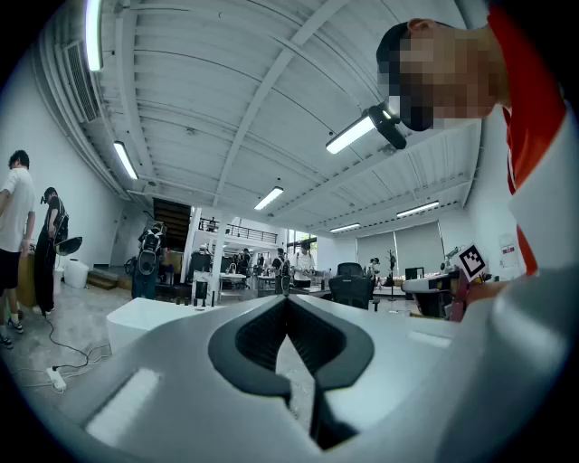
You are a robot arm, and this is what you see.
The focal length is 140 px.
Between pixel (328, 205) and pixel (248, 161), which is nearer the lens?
That would be pixel (248, 161).
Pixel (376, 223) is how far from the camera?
It's about 4.79 metres away.
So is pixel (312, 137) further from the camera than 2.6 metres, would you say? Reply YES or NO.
NO.
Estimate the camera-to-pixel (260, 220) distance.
Somewhere near 4.61 metres.
